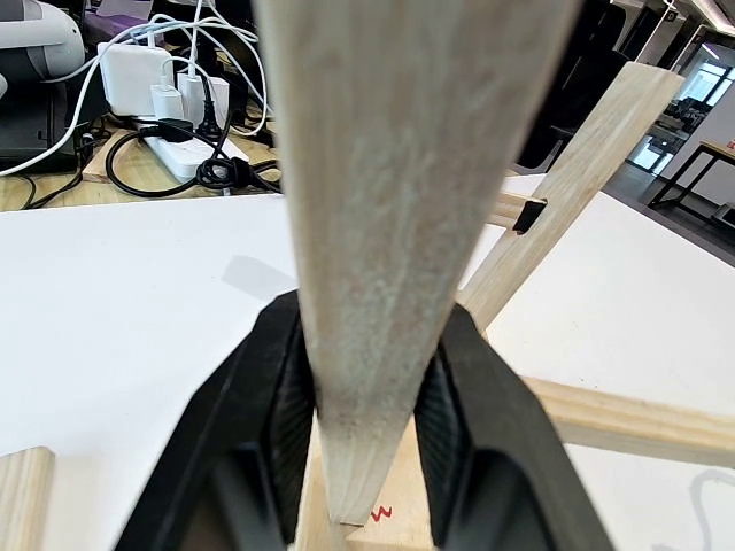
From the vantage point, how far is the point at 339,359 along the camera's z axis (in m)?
0.06

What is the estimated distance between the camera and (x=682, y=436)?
0.11 m

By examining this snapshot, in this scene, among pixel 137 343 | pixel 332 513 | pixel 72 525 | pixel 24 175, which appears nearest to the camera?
pixel 332 513

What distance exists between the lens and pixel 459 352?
6.4 centimetres

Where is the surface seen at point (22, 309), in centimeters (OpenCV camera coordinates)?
(-23.1, 1.7, 23.4)

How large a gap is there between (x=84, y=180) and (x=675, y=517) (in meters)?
0.60

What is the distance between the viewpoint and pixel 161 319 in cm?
25.8

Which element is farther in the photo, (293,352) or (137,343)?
(137,343)

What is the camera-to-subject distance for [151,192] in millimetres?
377

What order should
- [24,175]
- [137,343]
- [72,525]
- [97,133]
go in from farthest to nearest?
[97,133] → [24,175] → [137,343] → [72,525]

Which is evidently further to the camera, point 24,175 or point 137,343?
point 24,175

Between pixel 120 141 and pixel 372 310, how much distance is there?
47.9 centimetres

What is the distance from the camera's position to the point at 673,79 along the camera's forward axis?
124mm

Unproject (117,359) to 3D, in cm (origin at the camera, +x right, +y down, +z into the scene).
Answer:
(-16.0, 4.9, 22.7)

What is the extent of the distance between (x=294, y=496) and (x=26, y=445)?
20.2 centimetres

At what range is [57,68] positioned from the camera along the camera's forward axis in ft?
1.42

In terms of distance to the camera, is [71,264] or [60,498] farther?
[71,264]

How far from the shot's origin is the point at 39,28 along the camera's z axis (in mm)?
395

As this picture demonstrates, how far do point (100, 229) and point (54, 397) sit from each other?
0.564ft

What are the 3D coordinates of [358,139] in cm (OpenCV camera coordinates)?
(-0.1, -1.8, 4.2)

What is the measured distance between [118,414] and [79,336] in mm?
68

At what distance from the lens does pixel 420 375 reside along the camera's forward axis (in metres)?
0.07

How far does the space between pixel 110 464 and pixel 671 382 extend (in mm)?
486
